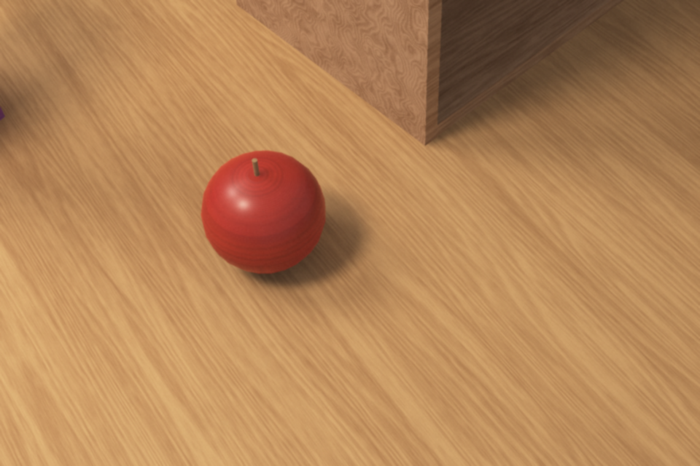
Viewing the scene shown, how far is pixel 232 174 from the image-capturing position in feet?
1.557

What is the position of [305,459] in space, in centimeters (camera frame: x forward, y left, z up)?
(44.4, 2.0, -10.0)

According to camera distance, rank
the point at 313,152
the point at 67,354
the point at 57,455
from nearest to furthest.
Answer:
the point at 57,455 < the point at 67,354 < the point at 313,152

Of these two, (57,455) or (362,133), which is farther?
(362,133)

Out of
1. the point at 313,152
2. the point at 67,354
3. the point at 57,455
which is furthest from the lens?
the point at 313,152

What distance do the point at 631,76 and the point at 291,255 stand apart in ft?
0.784

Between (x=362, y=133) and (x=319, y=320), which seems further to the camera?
(x=362, y=133)

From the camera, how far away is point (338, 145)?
0.557 metres

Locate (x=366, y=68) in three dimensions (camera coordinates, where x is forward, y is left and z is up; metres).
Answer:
(0.555, -0.009, 0.091)

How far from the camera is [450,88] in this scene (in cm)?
56.8

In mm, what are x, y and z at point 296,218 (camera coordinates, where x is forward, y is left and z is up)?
(470, 25, 7)

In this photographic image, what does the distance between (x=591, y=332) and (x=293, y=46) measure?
0.836 ft

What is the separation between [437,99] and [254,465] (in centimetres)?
21.5

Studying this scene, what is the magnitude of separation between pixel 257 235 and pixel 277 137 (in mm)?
111

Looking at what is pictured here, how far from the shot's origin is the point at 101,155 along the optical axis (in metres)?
0.560

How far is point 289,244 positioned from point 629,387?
0.170 m

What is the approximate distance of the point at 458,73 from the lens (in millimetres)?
575

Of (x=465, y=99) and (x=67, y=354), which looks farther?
(x=465, y=99)

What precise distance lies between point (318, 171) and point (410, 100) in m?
0.063

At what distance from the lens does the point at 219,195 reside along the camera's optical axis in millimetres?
472

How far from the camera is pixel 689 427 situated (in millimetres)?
445

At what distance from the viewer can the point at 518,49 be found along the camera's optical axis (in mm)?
585

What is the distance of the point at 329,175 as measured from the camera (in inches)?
21.41
